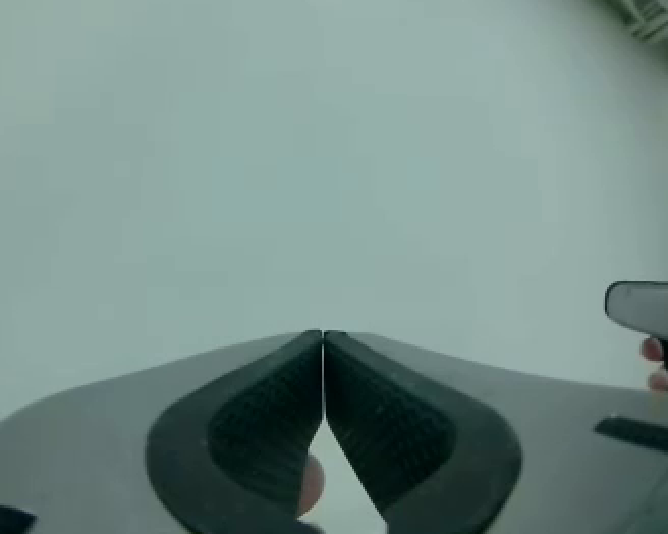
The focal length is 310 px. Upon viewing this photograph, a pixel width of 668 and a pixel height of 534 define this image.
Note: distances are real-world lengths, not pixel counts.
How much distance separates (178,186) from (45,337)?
341 millimetres

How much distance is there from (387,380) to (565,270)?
88.4 cm

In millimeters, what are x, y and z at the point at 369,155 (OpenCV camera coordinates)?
(70, -208, 551)

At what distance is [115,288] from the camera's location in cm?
42.9

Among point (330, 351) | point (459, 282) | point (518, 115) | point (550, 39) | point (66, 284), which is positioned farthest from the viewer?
point (550, 39)

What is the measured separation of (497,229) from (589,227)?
16.49 inches

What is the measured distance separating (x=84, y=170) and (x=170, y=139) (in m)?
0.16

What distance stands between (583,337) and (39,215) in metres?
1.28

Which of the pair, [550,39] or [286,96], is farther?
[550,39]

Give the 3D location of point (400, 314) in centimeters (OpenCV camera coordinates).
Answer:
(12.1, 9.0, 57.7)

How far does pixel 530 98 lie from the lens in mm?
712

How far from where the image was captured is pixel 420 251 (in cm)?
58.8

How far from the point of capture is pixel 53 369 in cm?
40.1

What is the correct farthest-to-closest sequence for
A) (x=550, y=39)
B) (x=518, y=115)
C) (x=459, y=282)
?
1. (x=550, y=39)
2. (x=518, y=115)
3. (x=459, y=282)

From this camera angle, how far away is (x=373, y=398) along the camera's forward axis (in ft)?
0.31

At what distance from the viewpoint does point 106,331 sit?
42.8 centimetres

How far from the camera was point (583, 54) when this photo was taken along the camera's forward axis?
0.85 metres

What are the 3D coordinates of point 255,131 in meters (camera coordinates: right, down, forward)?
(-0.138, -0.233, 0.485)

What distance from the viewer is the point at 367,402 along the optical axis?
0.316 ft

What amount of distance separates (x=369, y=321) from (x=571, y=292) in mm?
607

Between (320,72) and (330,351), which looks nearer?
(330,351)

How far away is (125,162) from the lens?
0.42 m

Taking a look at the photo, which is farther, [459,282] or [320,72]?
[459,282]
